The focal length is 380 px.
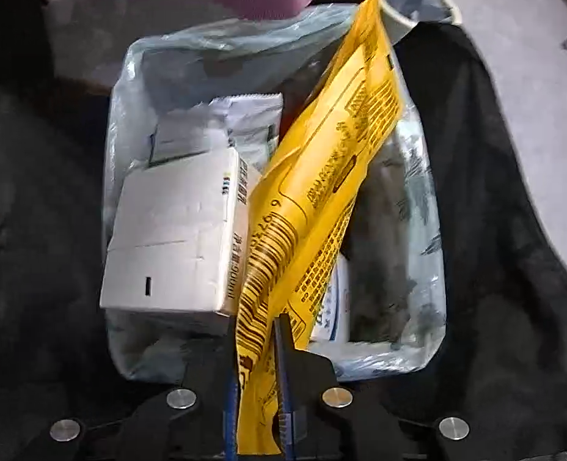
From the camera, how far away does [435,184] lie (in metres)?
0.36

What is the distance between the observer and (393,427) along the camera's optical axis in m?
0.07

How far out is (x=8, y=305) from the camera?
24.0 centimetres

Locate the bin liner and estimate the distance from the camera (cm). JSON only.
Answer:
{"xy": [415, 166], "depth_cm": 21.9}

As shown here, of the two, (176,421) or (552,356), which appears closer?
(176,421)

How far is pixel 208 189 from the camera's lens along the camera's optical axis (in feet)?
0.55

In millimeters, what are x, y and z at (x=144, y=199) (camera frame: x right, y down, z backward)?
(-70, -16, -182)

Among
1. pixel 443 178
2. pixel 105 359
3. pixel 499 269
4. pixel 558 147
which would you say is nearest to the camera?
pixel 105 359

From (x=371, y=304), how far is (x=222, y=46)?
0.23 metres

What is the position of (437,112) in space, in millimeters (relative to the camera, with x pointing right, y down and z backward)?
(163, -123, -360)

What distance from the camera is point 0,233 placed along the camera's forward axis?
0.810 ft

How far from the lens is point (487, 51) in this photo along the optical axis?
1071mm

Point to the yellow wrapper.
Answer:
[322, 192]

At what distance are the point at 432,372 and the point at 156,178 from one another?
249 millimetres

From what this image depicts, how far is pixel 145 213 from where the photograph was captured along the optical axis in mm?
178

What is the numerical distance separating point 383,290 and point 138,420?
0.693 ft

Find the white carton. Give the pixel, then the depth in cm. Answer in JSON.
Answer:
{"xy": [170, 240], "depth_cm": 16.4}

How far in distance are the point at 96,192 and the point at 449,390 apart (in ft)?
1.15

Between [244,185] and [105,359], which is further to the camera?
[105,359]

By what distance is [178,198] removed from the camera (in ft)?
0.56
